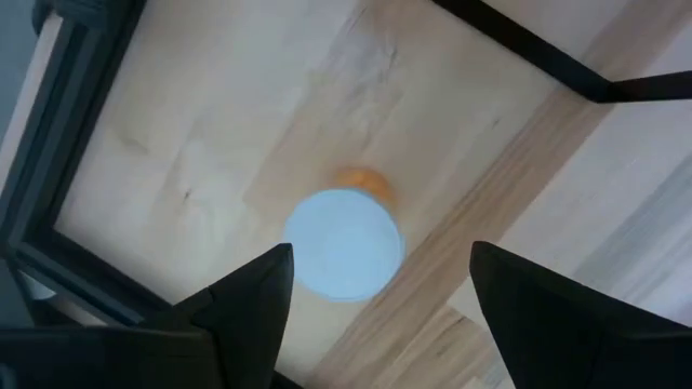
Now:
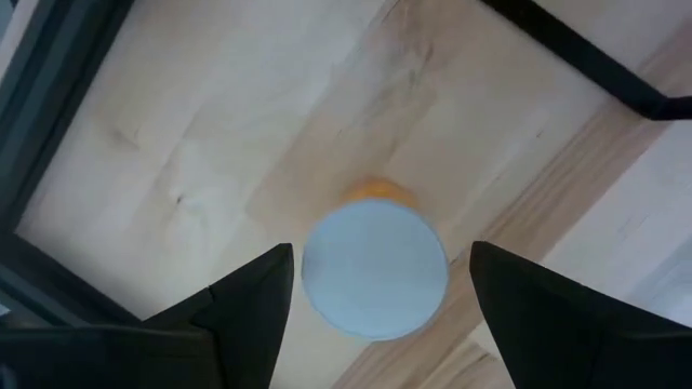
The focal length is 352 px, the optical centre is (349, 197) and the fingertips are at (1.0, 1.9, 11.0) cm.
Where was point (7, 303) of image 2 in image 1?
[52, 287]
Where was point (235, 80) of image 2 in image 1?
[226, 87]
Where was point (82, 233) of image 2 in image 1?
[109, 228]
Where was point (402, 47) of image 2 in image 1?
[370, 49]
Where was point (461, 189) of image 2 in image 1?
[430, 172]
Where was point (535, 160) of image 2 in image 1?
[495, 144]
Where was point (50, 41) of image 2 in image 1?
[69, 69]
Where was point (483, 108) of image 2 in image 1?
[445, 100]
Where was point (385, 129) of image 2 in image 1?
[360, 122]
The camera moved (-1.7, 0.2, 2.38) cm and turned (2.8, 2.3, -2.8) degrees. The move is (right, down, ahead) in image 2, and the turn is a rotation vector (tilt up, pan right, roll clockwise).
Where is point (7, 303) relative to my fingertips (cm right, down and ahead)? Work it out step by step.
In image 1: (52, 287)
Lens distortion: small, but the point shifts too little to triangulate reliably
Depth ≈ 18.1 cm
Right of the camera ≈ -17.8 cm
Down from the camera ≈ 5.5 cm
Offset = (right, down, depth) - fingertips = (-17.8, 5.5, 18.1) - (1.0, 1.9, 11.0) = (-18.8, 3.6, 7.1) cm
Would closing now pinch that exact spot? no
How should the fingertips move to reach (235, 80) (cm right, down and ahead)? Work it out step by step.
In image 1: (226, 87)
Lens distortion: small
With the camera's turn undone = (226, 87) rotated by (-2.8, -2.3, 2.8) degrees = (217, 98)
Parallax in x = 217 - 235 = -18 px
Pixels from centre = 217 - 349 = -132 px
Depth = (focal length * move right - pixels from centre * move ahead) / parallax = (352 * (-1.7) - (-132) * 2.38) / (-18) = (-598.4 - (-314.16)) / (-18) = -284.24 / (-18) = 15.8 cm
Right of the camera = (x - centre x) * depth / focal length = (235 - 349) * 15.8 / 352 = -5.1 cm
Down from the camera = (y - centre y) * depth / focal length = (80 - 197) * 15.8 / 352 = -5.3 cm
Offset = (right, down, depth) - fingertips = (-5.1, -5.3, 15.8) - (1.0, 1.9, 11.0) = (-6.1, -7.2, 4.8) cm
Would closing now pinch that exact spot? no
